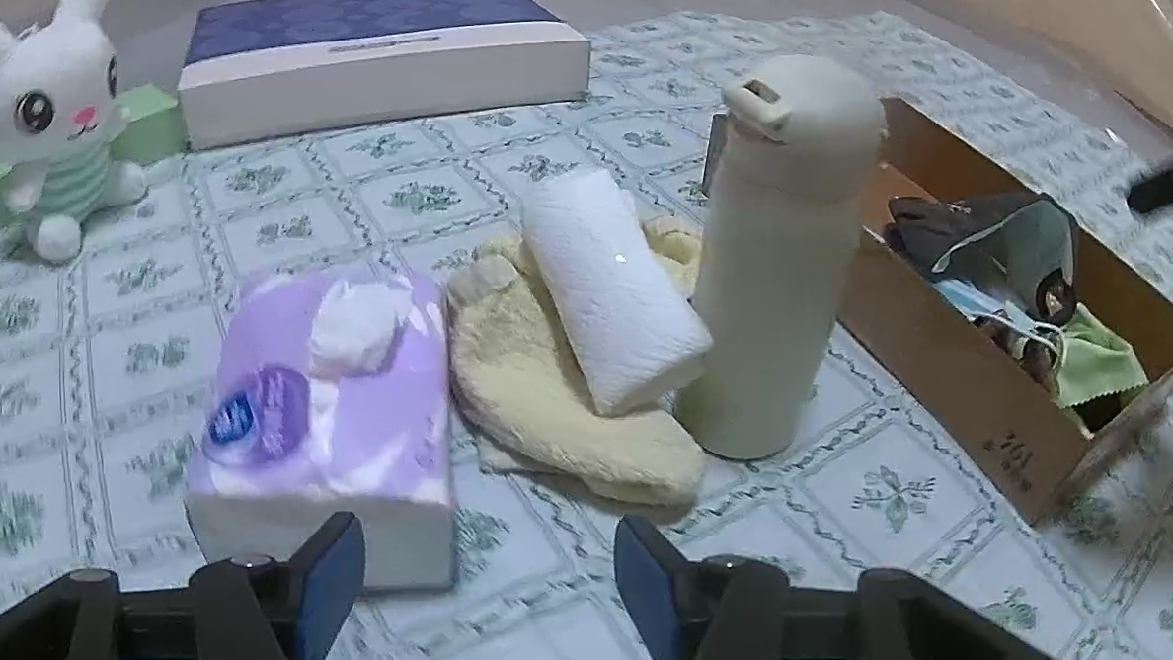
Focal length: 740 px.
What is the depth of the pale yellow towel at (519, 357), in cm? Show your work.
Real span: about 13.9 cm
Edges: (452, 279), (643, 502)
Span in the image = sqrt((643 - 452)^2 + (502 - 279)^2) = 294 px
Distance from the camera = focal length * real span / span in the image = 740 * 13.9 / 294 = 35.0 cm
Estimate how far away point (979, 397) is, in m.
0.324
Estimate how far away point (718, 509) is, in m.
0.323
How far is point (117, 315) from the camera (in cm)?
41.0
